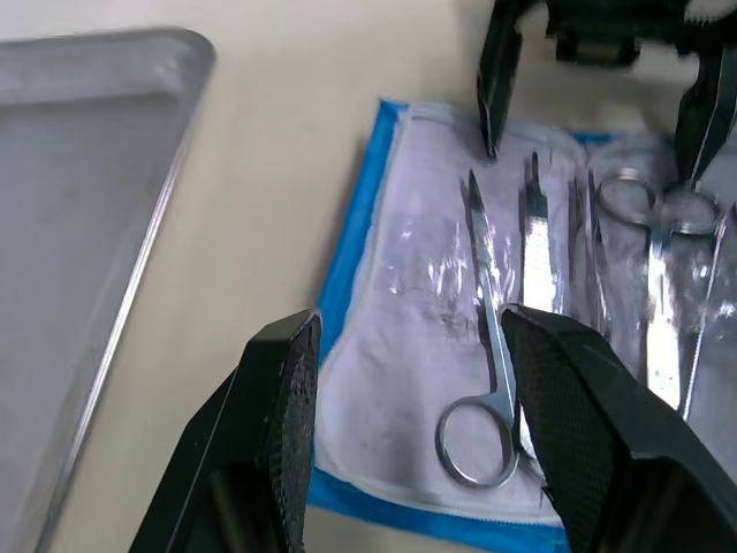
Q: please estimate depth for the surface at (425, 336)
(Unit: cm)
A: Roughly 14.5 cm
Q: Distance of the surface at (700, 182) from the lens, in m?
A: Roughly 0.172 m
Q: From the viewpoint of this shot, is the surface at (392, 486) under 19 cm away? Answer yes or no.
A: Yes
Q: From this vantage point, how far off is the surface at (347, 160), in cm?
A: Roughly 20.8 cm
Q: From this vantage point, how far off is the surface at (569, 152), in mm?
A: Roughly 189 mm
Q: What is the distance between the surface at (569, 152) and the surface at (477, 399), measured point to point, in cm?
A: Roughly 11.6 cm
